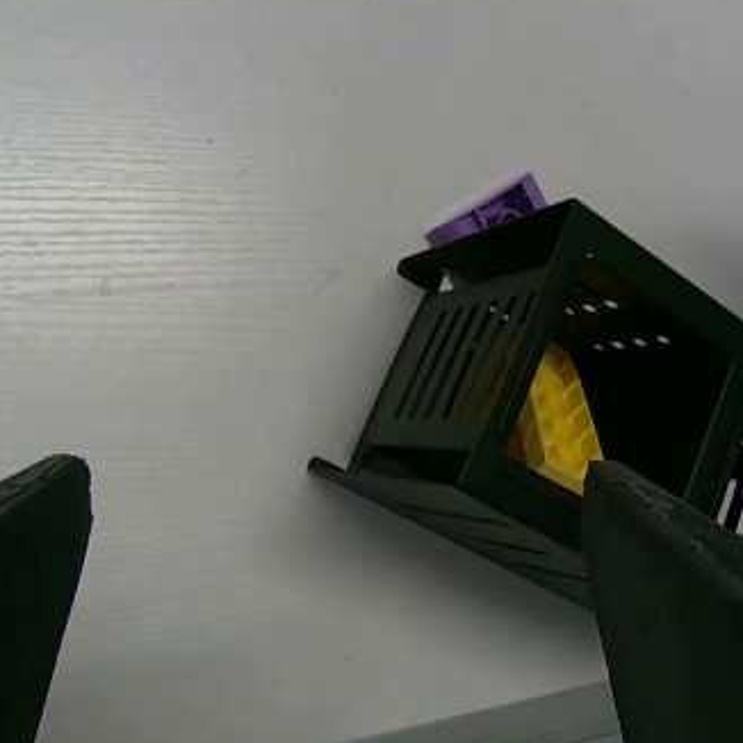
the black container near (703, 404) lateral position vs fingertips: 5.2 inches to the right.
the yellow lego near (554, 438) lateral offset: 3.0 inches to the right.
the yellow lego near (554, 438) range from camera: 13.0 inches.
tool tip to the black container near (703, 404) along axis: 4.9 inches.
